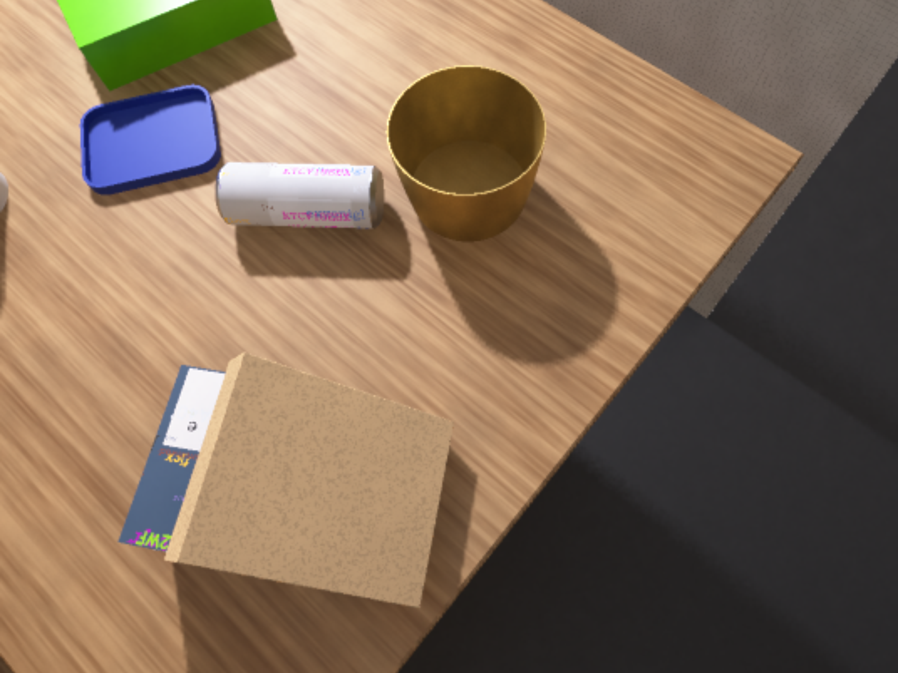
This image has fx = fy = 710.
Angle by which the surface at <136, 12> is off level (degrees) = 1
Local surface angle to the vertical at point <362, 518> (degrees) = 55
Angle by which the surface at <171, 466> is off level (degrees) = 0
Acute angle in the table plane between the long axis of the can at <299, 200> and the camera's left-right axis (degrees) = 3
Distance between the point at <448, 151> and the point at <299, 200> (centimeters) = 15
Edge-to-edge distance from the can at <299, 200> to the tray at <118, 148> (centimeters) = 4
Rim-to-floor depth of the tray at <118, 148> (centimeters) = 1
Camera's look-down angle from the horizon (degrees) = 69
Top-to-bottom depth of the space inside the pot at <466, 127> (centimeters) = 9
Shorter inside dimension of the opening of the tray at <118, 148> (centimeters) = 9
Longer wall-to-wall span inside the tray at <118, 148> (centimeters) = 12
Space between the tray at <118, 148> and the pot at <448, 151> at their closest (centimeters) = 18
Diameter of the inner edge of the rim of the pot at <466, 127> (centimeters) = 12
